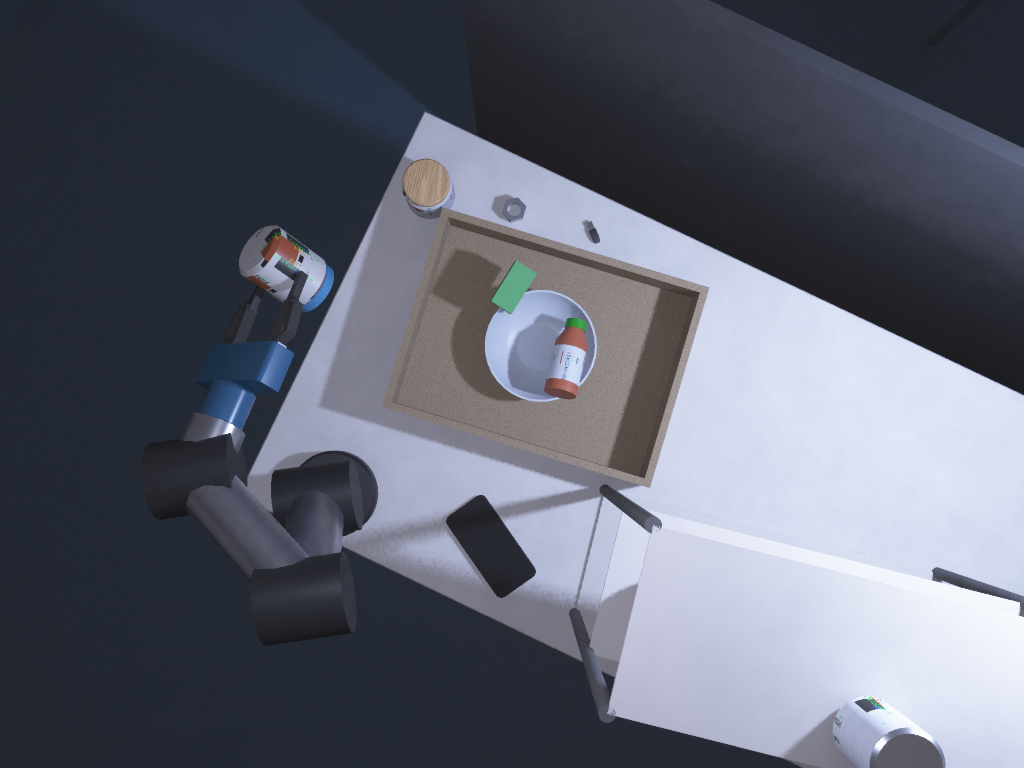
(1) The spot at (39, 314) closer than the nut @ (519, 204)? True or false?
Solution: False
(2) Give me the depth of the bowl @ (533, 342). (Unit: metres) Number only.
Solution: 1.68
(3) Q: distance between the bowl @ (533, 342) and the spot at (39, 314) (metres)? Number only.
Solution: 1.39
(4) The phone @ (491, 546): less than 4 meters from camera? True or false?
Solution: True
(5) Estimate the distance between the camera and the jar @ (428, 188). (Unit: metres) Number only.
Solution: 1.60
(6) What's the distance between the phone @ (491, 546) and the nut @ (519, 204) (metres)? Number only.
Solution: 0.51
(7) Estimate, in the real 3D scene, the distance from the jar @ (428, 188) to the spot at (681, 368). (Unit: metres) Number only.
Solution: 0.44
